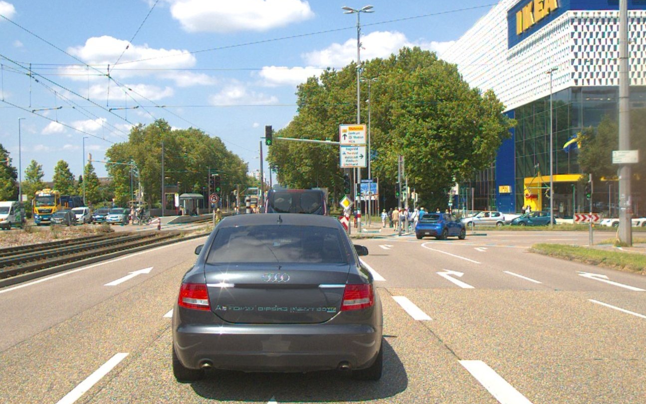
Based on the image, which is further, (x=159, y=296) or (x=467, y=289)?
(x=467, y=289)

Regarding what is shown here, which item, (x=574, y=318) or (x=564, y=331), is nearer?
(x=564, y=331)

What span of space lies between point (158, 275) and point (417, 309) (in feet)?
25.4

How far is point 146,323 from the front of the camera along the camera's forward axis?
34.6ft

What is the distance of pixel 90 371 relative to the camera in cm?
738

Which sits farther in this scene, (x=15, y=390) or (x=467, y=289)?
(x=467, y=289)

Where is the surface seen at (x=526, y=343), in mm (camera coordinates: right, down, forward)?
(2296, 1525, 9129)

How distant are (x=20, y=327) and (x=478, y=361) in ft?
19.0

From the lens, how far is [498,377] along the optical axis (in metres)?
7.34

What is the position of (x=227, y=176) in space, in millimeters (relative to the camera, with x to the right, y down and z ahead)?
(-6331, -1641, 53198)

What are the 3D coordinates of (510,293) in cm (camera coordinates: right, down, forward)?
(342, 159, 1475)

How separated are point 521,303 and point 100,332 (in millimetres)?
6838

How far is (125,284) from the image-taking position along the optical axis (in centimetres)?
1579

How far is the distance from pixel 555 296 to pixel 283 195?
11.8m

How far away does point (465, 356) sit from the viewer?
8299mm

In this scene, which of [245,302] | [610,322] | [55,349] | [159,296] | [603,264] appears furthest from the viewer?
[603,264]

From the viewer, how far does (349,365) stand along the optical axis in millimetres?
6244

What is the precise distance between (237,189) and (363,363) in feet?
233

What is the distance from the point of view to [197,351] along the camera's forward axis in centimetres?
615

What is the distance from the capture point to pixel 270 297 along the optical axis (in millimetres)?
6279

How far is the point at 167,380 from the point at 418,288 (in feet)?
29.7

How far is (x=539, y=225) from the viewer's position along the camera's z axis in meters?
64.6

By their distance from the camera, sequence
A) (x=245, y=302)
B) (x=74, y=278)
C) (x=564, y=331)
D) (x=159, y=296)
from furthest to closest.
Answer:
1. (x=74, y=278)
2. (x=159, y=296)
3. (x=564, y=331)
4. (x=245, y=302)
